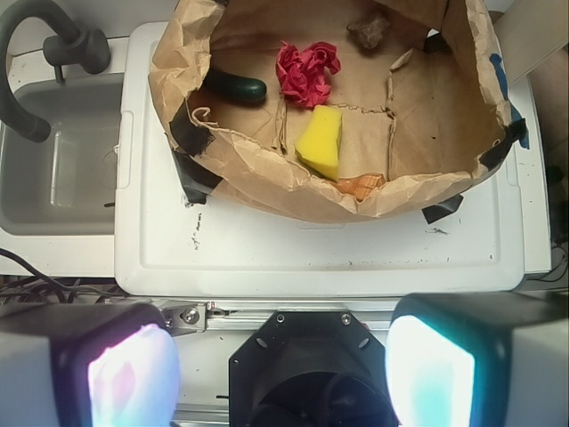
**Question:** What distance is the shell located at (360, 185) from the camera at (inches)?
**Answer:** ~10.5 inches.

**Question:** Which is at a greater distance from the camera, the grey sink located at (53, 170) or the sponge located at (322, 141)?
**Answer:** The grey sink.

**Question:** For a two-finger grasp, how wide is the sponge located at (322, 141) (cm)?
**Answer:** ~3.7 centimeters.

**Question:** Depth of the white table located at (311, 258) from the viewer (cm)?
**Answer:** ~28.8 centimeters.

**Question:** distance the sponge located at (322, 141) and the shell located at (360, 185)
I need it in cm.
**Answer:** ~5.2 centimeters.

